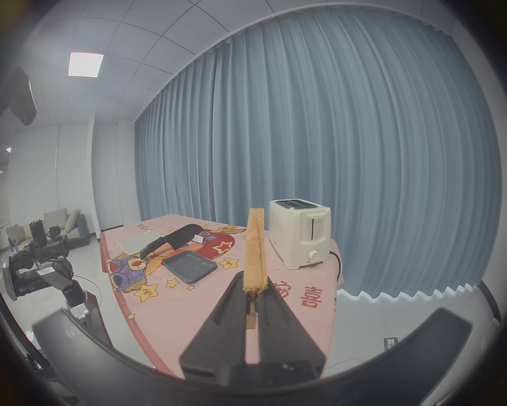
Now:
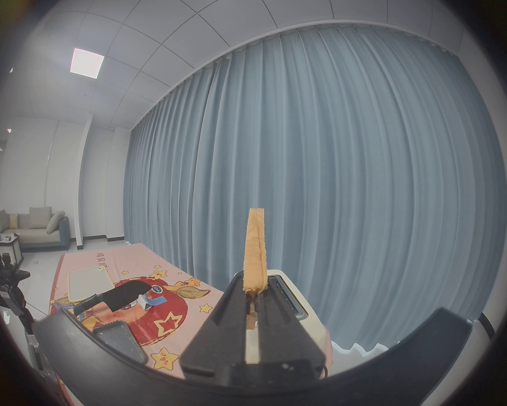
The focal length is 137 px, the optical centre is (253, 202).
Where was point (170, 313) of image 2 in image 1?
[222, 242]
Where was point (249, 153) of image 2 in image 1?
[260, 128]
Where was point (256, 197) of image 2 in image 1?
[269, 165]
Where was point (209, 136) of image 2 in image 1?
[221, 116]
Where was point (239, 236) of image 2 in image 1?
[257, 198]
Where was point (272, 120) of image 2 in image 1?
[277, 98]
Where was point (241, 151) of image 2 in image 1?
[253, 127]
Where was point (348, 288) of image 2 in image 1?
[351, 235]
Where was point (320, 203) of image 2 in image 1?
[323, 164]
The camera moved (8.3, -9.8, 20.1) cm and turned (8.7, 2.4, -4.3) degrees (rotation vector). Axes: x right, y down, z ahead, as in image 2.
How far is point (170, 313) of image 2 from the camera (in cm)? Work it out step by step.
In image 1: (222, 242)
Lens distortion: too large to triangulate
Depth by eye ≈ 29.4 cm
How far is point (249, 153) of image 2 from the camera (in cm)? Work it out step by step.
In image 1: (260, 128)
Lens distortion: too large to triangulate
Depth by eye ≈ 96.4 cm
